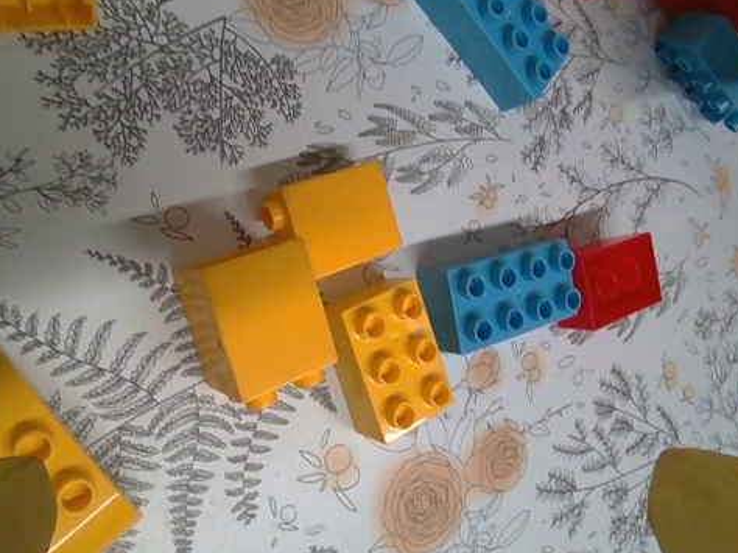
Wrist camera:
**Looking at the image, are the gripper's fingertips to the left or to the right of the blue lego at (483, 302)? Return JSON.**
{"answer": "left"}

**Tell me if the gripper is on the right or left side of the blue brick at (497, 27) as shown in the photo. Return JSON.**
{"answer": "left"}

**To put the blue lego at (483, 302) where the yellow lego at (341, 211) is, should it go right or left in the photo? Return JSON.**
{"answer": "left"}

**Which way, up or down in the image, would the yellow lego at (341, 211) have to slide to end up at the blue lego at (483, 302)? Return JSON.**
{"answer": "down"}

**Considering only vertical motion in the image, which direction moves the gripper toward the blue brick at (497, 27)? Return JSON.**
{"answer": "up"}

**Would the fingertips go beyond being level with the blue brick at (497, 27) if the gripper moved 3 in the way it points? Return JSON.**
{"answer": false}

